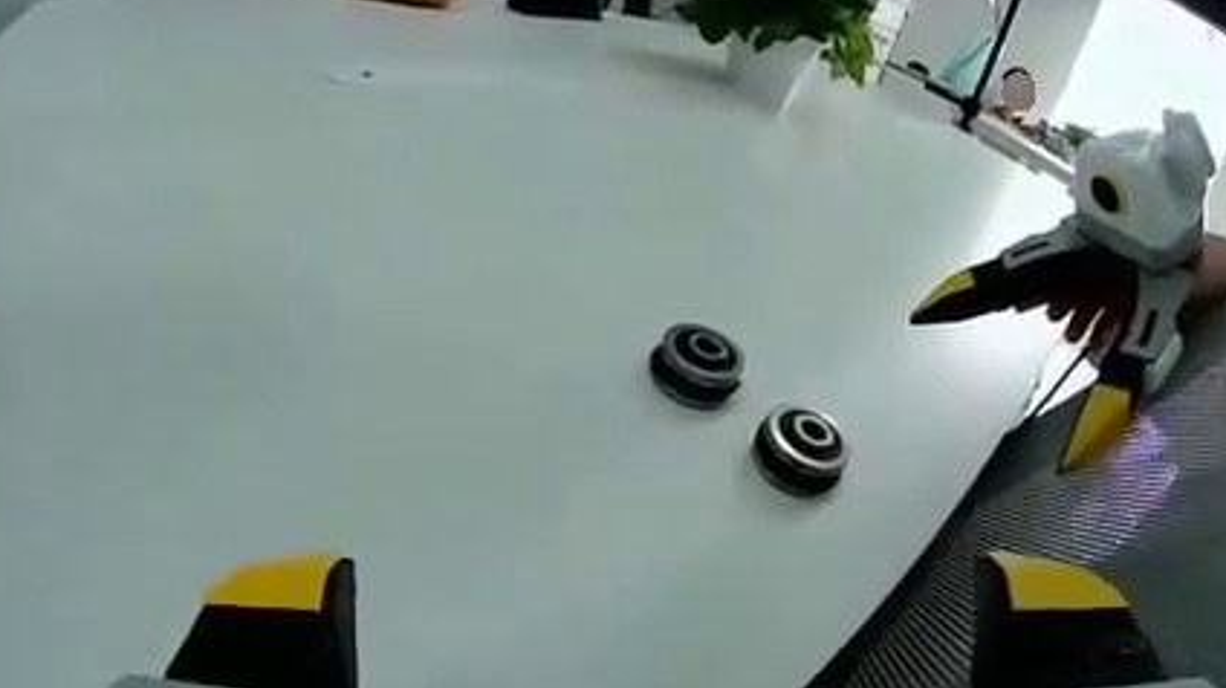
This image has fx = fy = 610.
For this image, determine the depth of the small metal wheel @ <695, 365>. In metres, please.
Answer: 0.280 m
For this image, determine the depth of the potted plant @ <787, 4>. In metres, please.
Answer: 0.862 m
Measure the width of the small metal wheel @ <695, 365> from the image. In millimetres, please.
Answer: 41 mm
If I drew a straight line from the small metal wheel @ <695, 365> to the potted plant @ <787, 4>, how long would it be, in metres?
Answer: 0.763 m
